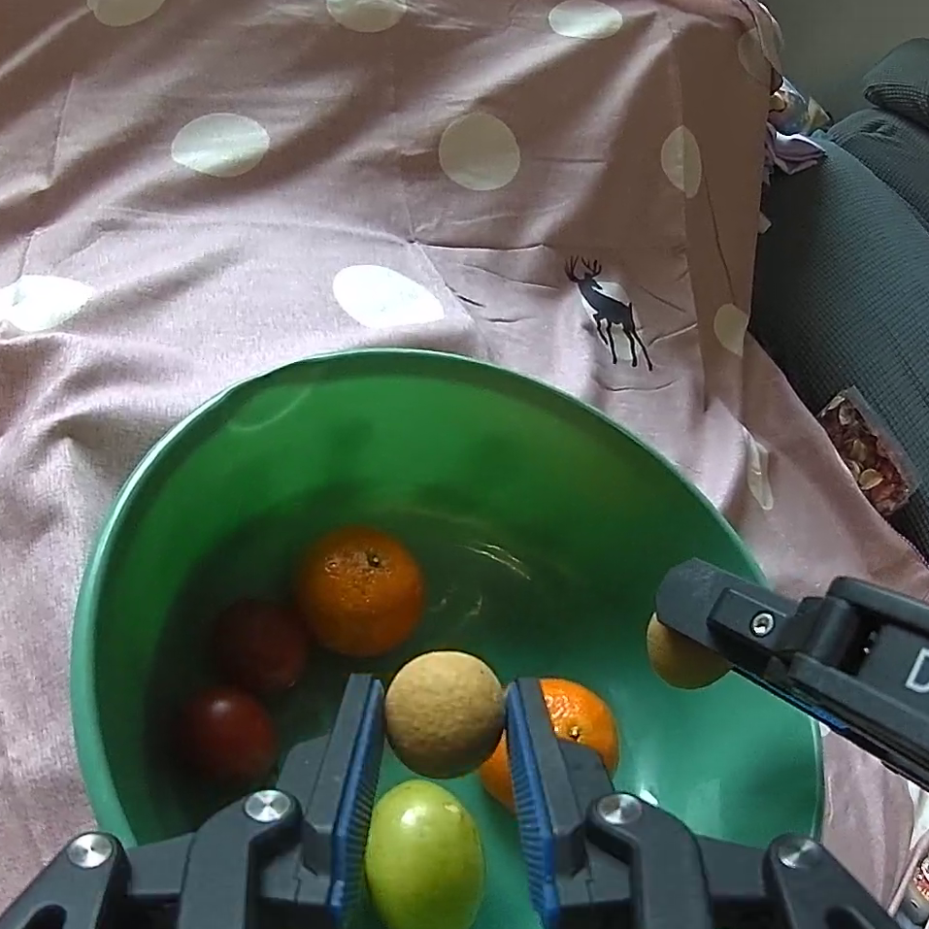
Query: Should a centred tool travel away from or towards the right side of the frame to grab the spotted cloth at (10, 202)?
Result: Away from
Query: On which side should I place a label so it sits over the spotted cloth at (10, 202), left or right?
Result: Left
